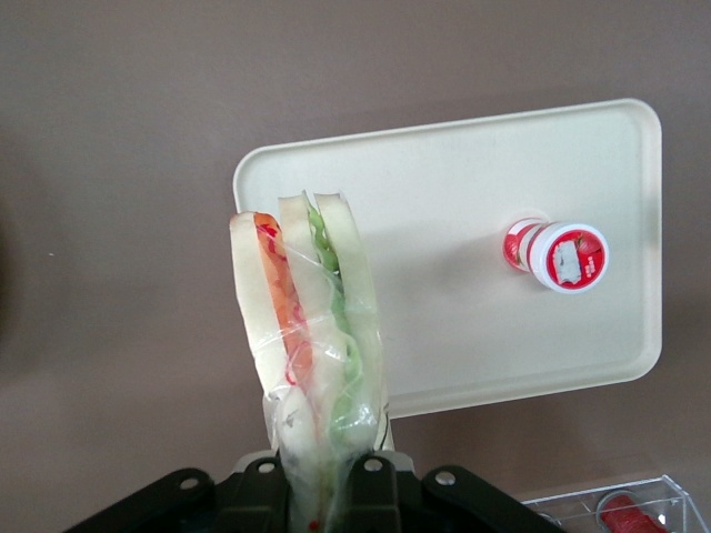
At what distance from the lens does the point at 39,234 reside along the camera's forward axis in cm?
37.4

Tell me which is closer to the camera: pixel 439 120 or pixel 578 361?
pixel 439 120

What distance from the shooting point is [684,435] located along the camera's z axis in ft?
1.470

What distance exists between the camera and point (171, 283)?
38.8 centimetres

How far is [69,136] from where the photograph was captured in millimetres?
360

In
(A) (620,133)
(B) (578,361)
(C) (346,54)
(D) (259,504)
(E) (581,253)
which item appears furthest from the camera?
(B) (578,361)

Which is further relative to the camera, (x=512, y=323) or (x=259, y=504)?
(x=512, y=323)

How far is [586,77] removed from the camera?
14.67 inches

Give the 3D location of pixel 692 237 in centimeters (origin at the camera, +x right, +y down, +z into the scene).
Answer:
(31.7, -3.4, 40.6)

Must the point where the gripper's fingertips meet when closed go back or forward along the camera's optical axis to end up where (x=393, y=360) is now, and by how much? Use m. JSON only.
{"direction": "forward", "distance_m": 0.249}

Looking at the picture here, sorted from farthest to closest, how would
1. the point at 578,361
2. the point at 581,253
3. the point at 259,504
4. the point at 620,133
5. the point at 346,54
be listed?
the point at 578,361, the point at 620,133, the point at 346,54, the point at 581,253, the point at 259,504

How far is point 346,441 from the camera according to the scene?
0.397 feet

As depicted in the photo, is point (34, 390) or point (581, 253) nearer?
point (581, 253)

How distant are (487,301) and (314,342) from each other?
11.87 inches

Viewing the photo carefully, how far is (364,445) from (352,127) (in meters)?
0.302

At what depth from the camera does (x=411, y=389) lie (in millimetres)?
420

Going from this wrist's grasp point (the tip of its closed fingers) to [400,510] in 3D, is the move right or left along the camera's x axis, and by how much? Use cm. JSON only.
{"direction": "right", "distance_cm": 2.2}

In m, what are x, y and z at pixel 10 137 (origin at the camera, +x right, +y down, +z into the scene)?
(-0.290, -0.113, 0.358)

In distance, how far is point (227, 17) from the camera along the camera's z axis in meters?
0.349

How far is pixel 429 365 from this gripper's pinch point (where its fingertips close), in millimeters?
268

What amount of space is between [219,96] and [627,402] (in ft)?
1.599

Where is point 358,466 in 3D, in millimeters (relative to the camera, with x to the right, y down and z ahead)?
(0, 52, 115)

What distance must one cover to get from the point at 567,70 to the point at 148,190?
0.378m

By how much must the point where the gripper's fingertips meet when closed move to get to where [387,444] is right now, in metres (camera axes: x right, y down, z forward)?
(0.021, 0.002, -0.028)

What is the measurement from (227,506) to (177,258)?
0.328 meters

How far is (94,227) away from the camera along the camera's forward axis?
37.5 cm

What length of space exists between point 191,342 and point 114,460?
0.145m
